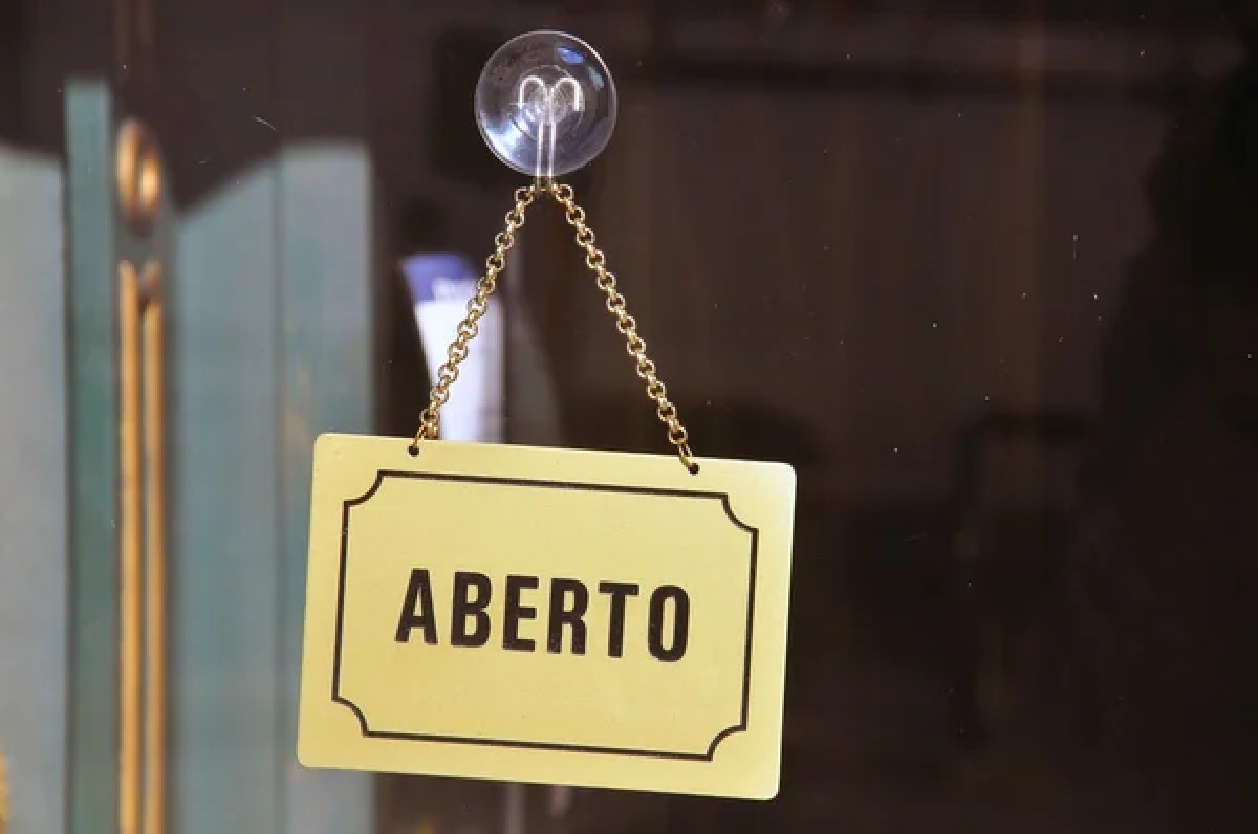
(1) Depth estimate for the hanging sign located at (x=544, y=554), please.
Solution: 0.554 m, roughly.
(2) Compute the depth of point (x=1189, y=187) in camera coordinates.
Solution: 0.596 m or so.
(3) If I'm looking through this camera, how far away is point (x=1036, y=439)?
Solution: Roughly 0.600 m from the viewpoint.
